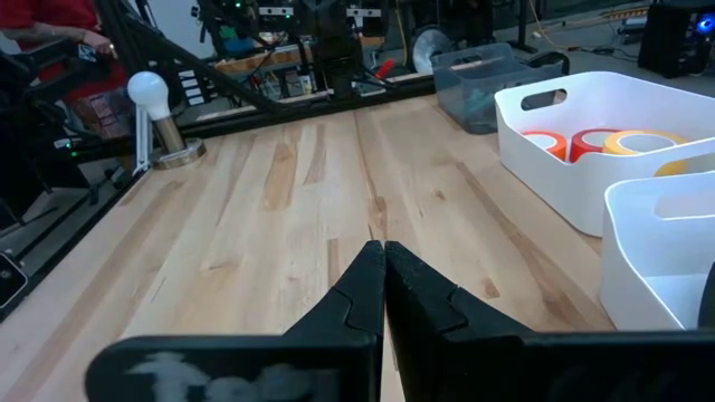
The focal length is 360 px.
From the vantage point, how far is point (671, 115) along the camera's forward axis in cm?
34.2

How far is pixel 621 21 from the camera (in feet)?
11.434

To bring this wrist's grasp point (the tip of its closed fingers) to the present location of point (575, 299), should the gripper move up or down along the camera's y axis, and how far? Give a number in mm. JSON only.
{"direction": "down", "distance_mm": 51}

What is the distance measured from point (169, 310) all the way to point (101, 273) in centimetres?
12.8

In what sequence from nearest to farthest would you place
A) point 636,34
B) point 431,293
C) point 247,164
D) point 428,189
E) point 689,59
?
point 431,293 < point 428,189 < point 247,164 < point 689,59 < point 636,34

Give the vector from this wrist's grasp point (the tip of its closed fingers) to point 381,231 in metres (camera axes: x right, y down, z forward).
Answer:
(0.013, 0.011, 0.254)

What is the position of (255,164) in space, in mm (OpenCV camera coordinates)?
(-160, -58, 567)

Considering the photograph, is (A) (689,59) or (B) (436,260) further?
(A) (689,59)

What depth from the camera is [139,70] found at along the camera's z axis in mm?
647

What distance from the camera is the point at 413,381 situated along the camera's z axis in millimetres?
75

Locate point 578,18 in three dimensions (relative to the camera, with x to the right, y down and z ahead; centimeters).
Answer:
(256.7, -213.9, 417.9)

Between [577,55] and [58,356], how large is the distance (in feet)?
13.025

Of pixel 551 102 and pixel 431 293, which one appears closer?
pixel 431 293

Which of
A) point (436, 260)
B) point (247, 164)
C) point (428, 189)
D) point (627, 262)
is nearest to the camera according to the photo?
point (627, 262)

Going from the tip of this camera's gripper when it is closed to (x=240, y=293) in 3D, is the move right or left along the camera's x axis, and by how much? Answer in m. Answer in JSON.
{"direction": "left", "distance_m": 0.114}

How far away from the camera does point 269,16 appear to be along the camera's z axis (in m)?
0.506

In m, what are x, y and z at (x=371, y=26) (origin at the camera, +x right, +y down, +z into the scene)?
(0.020, -0.255, 0.525)

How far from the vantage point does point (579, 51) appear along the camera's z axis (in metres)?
3.312

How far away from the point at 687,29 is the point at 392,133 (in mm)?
2980

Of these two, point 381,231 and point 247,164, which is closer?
point 381,231

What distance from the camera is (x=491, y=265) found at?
29.9 cm

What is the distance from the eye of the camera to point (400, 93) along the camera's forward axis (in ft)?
2.312

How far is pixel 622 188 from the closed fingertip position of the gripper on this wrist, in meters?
0.197

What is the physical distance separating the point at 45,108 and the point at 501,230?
33.70 inches

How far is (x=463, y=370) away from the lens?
5.0cm

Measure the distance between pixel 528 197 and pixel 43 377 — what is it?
44.9 cm

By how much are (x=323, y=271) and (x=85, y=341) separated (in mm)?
208
